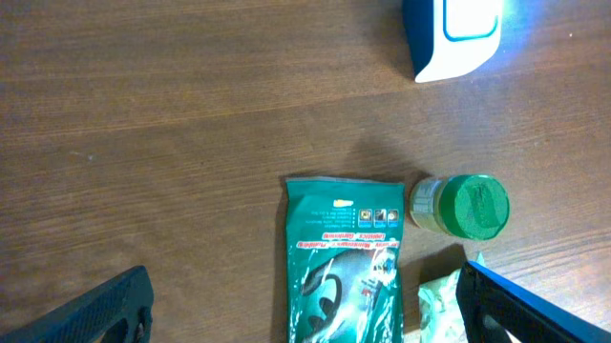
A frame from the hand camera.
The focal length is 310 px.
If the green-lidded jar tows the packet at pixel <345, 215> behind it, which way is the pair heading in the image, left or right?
Right.
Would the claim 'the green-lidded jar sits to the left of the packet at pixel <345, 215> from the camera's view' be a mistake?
Yes.
